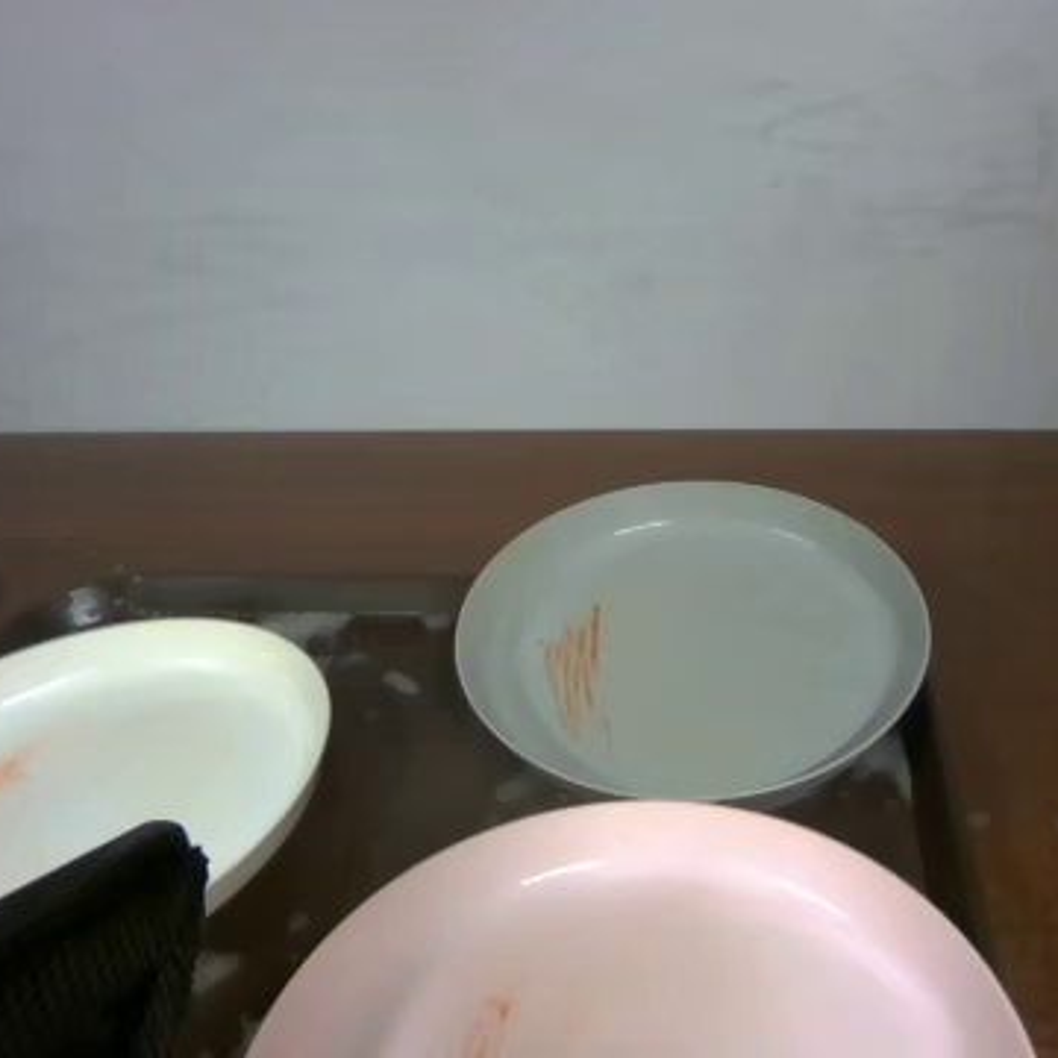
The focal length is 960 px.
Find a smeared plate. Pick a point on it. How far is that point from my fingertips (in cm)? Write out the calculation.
Where the fingertips would meet: pixel (650, 876), depth ≈ 9.5 cm
Smeared plate: pixel (697, 618), depth ≈ 41.6 cm
Forward = object depth - fingertip depth = 41.6 - 9.5 = 32.1 cm
Right of the fingertips ≈ 2.0 cm
Down from the fingertips ≈ 0.6 cm
Total distance = √(forward² + right² + down²) = √(32.1² + 2.0² + 0.6²) = 32.2 cm
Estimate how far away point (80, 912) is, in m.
0.076
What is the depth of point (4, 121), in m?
0.580
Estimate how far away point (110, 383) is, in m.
0.661
